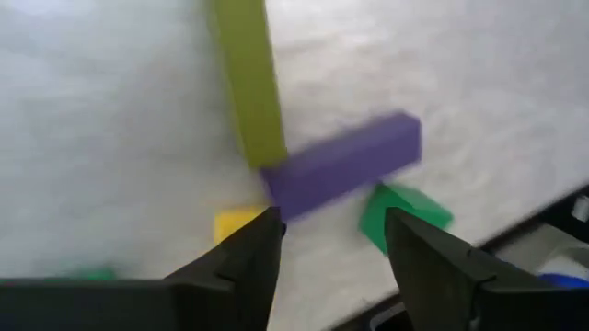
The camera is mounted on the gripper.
Operator: Is the purple block at column 346, row 162 at a smaller or larger distance from the camera than the green bar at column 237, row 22? Say closer or farther.
Robot: farther
Operator: For the green bar to end up at the green cube at column 396, row 196, does it shift right or left?
Robot: right
Operator: Does the purple block at column 346, row 162 appear to the left or to the right of the green bar in the frame?
Robot: right
Operator: Would you say the green bar is closer to the viewer than the green cube at column 396, row 196, or farther from the viewer?
Robot: closer
Operator: Relative to the green bar, is the purple block at column 346, row 162 up or down in the image?
Robot: down
Operator: Vertically in the image, from the green bar to the green cube at column 396, row 196: up or down?
Robot: down
